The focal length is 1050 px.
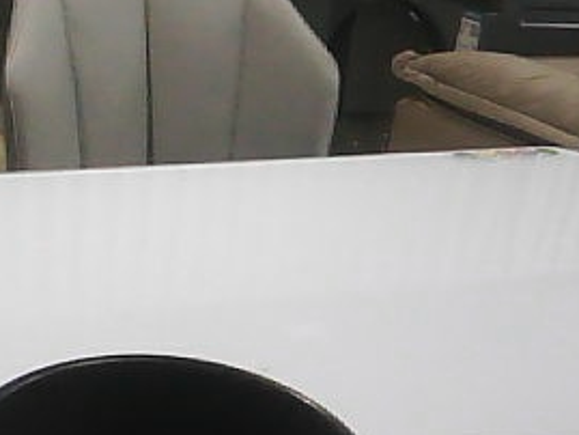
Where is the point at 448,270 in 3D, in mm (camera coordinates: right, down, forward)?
(125, 42, 862)

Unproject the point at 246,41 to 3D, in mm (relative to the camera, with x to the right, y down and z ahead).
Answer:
(-59, -238, 1452)

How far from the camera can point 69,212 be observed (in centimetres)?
86.7

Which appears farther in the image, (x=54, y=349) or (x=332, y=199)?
(x=332, y=199)

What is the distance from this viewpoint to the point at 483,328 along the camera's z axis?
0.774 metres

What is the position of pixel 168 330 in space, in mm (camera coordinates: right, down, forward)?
(-80, 76, 701)

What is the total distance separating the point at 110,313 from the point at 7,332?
7.7 centimetres

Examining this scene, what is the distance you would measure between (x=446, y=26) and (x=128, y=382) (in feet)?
5.869

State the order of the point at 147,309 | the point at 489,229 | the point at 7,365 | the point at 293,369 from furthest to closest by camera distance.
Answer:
1. the point at 489,229
2. the point at 147,309
3. the point at 293,369
4. the point at 7,365

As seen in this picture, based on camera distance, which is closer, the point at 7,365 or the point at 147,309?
the point at 7,365

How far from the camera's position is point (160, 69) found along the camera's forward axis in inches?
56.85

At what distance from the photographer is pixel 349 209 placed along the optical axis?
3.152 feet

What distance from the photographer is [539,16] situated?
84.58 inches

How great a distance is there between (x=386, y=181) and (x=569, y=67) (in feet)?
3.962

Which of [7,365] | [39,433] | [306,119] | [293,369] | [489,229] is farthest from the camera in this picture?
[306,119]

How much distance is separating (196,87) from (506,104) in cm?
59.2

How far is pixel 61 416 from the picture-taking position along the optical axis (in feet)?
1.550

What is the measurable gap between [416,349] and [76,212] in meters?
0.313

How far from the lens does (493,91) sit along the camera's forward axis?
1.829m

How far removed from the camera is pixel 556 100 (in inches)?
68.72

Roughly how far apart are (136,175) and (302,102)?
504mm

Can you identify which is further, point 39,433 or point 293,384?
point 293,384

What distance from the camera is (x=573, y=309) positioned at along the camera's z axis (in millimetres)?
828
